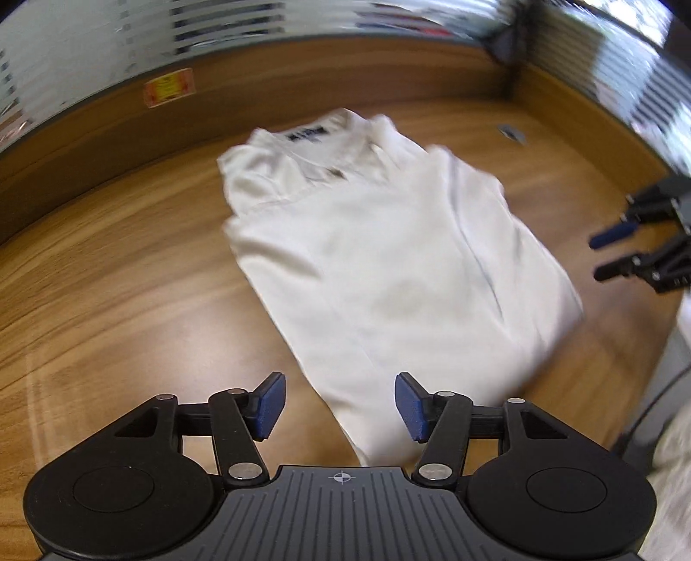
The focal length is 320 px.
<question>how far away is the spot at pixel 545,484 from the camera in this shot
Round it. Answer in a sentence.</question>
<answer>From the lens, the spot at pixel 545,484 is about 5 centimeters away.</answer>
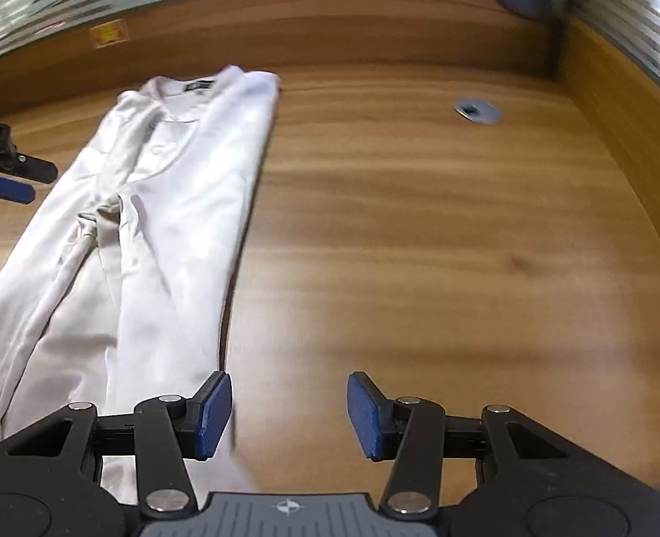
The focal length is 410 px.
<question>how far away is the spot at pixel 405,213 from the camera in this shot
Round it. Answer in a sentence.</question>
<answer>From the lens, the spot at pixel 405,213 is about 36 centimeters away.</answer>
